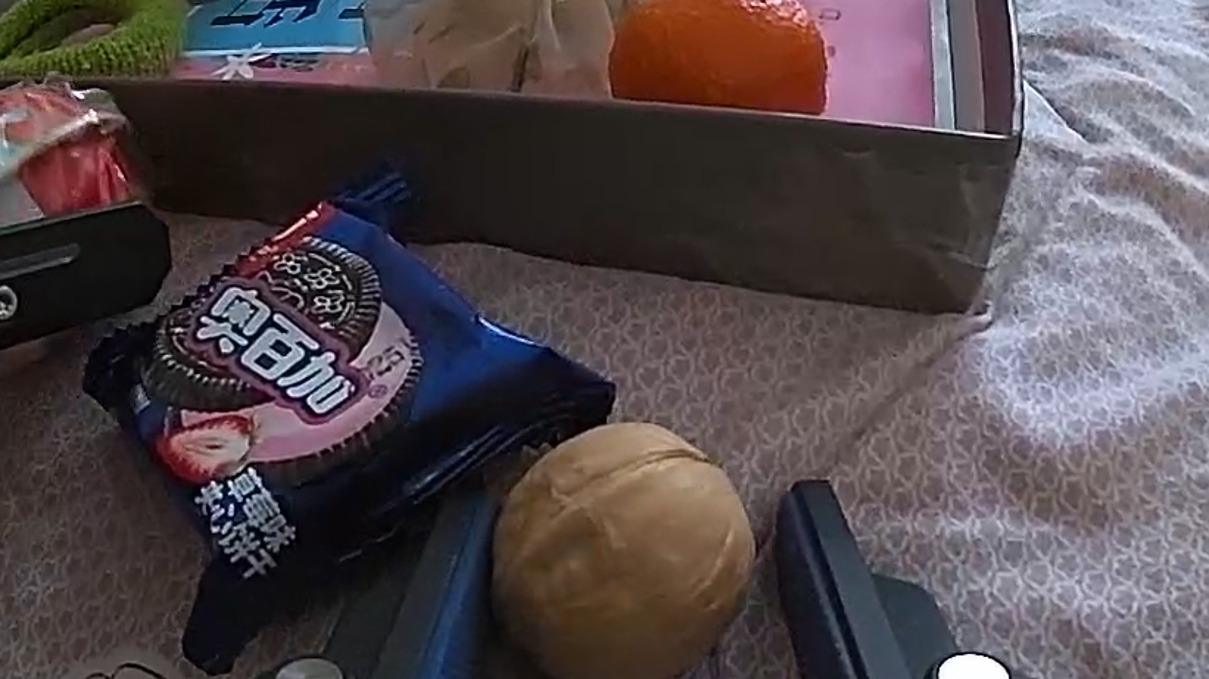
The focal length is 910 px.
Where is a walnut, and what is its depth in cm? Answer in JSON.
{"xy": [622, 553], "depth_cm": 9.8}
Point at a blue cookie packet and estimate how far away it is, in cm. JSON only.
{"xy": [317, 373], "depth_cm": 12.0}
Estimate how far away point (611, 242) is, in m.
0.17
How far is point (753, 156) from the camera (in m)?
0.15
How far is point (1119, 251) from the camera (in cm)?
16.8
